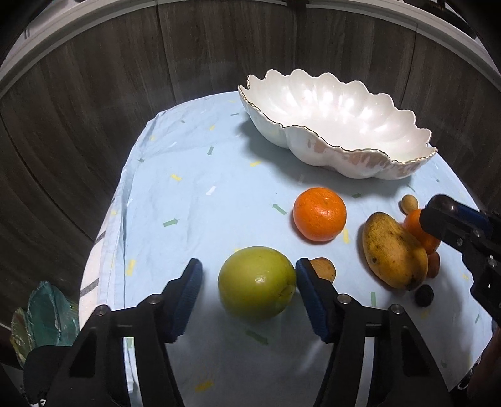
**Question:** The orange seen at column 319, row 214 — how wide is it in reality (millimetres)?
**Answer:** 45 mm

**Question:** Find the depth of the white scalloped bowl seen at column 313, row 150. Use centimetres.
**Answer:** 15.4 cm

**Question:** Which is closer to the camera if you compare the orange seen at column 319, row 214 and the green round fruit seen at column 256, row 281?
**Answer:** The green round fruit

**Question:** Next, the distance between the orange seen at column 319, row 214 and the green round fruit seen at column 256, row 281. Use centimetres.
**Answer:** 7.2 cm

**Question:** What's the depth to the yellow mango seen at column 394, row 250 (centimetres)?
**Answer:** 11.2 cm

